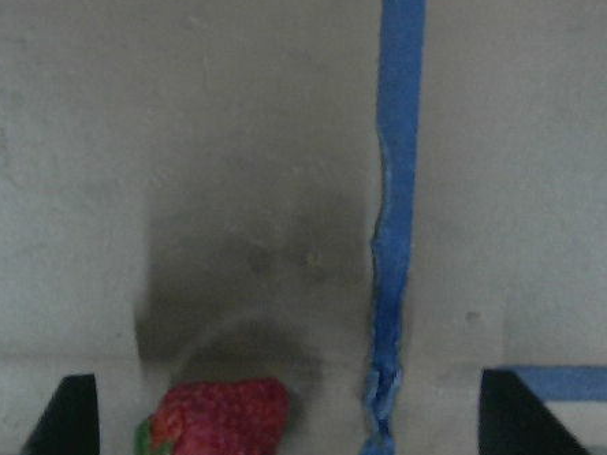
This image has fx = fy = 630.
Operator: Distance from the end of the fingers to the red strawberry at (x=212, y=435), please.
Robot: 29 millimeters away.
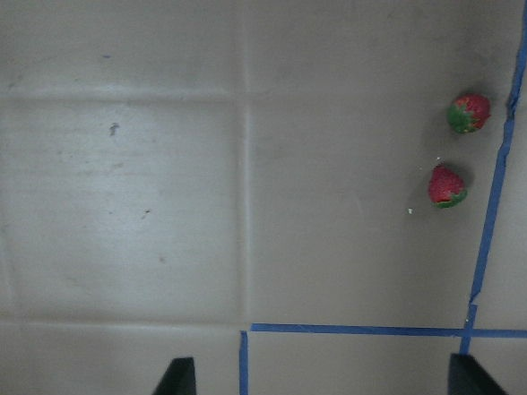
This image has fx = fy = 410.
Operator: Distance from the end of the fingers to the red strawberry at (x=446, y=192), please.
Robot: 249 millimeters away.
